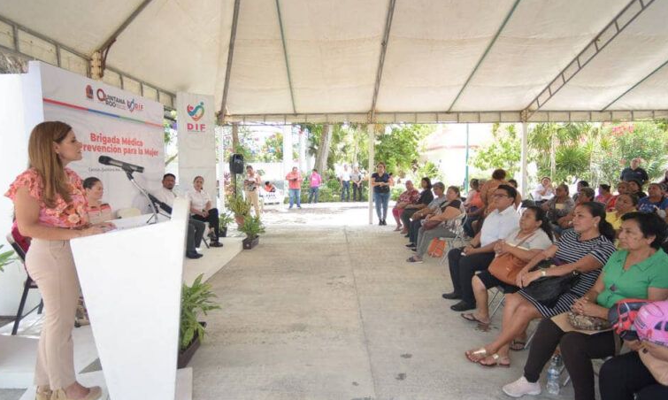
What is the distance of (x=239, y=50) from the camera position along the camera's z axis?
8383 mm

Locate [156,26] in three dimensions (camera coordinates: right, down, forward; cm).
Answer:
(-234, -226, 632)

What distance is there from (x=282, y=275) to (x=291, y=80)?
15.6ft

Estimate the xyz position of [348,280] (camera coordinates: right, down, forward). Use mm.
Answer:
(163, 945, 5438)

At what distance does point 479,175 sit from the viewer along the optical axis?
22.0m

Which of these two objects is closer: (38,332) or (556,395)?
(556,395)

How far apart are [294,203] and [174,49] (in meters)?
9.30

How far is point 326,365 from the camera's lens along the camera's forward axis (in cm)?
308

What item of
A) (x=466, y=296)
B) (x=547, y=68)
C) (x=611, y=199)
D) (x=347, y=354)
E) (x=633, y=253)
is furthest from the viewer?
(x=547, y=68)

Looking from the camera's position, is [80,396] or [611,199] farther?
[611,199]

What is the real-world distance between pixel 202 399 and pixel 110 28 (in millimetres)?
4791

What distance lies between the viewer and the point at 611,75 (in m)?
9.00

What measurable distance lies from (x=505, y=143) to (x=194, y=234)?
54.5 ft

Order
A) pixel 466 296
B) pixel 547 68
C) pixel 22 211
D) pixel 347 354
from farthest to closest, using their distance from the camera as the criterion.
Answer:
1. pixel 547 68
2. pixel 466 296
3. pixel 347 354
4. pixel 22 211

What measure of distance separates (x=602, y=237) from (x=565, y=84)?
7165 mm

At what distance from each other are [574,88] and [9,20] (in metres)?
9.22

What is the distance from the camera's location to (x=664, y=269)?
7.77ft

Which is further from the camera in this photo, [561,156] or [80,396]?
[561,156]

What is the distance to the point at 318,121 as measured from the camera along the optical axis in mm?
10530

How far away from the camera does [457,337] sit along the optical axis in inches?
142

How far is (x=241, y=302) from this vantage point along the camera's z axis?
4606 millimetres

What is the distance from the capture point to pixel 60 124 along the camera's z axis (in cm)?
222

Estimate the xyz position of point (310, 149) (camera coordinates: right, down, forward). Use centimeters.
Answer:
(-121, -253, 2396)
